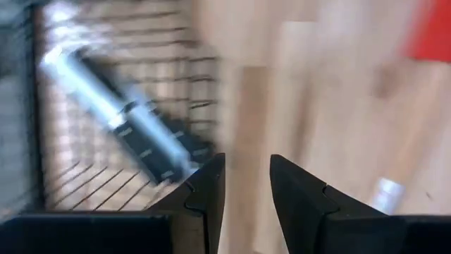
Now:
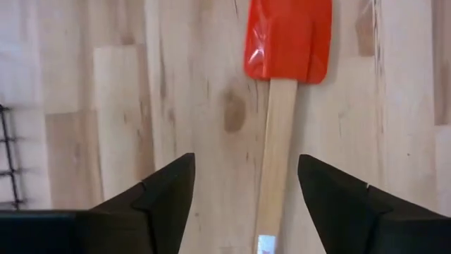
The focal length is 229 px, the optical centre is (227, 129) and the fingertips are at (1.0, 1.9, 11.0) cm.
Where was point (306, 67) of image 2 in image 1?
out of view
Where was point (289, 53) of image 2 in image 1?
out of view
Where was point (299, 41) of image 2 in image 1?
out of view
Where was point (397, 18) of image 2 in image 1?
out of view
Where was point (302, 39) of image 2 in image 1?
out of view
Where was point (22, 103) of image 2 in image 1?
[227, 56]
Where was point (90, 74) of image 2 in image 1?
[276, 40]
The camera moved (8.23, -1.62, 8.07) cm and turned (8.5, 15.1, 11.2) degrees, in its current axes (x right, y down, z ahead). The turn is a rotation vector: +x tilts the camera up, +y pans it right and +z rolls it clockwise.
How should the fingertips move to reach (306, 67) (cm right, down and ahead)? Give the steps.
Match in image 1: out of view, so can't triangulate
Depth ~ 16.4 cm
Right of the camera = (x - centre x) * depth / focal length = (306 - 227) * 16.4 / 229 = 5.7 cm
Down from the camera = (y - centre y) * depth / focal length = (67 - 129) * 16.4 / 229 = -4.4 cm
Offset = (right, down, depth) - fingertips = (5.7, -4.4, 16.4) - (1.0, 1.9, 11.0) = (4.7, -6.3, 5.4) cm
If I closed now, would that point be between the fingertips? no
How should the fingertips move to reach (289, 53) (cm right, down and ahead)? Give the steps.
Match in image 1: out of view, so can't triangulate
Depth ~ 16.3 cm
Right of the camera = (x - centre x) * depth / focal length = (289 - 227) * 16.3 / 229 = 4.4 cm
Down from the camera = (y - centre y) * depth / focal length = (53 - 129) * 16.3 / 229 = -5.4 cm
Offset = (right, down, depth) - fingertips = (4.4, -5.4, 16.3) - (1.0, 1.9, 11.0) = (3.4, -7.3, 5.3) cm
If I closed now, would that point be between the fingertips? no
